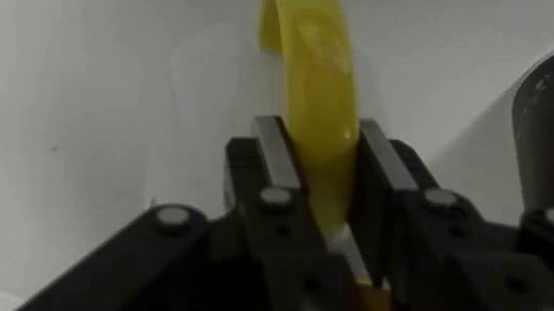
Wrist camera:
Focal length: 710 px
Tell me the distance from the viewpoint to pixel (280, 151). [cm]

Looks like 15.1 centimeters.

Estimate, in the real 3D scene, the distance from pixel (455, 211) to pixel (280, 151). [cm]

Just about 3.7 centimeters.

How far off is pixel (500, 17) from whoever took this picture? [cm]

It's 32.9 centimeters away.

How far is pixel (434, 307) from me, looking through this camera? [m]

Depth: 0.120 meters.

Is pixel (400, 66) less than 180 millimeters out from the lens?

nope

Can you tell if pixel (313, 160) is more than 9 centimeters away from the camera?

yep

